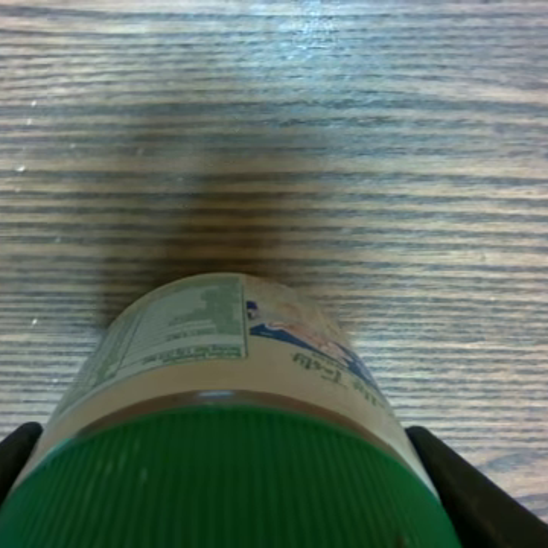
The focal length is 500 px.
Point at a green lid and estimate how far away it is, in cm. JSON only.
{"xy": [203, 474], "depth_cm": 5.2}
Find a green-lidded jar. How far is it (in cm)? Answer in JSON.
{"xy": [223, 442], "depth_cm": 5.5}
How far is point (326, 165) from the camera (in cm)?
11.4
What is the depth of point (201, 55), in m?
0.108
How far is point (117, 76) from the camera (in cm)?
10.9
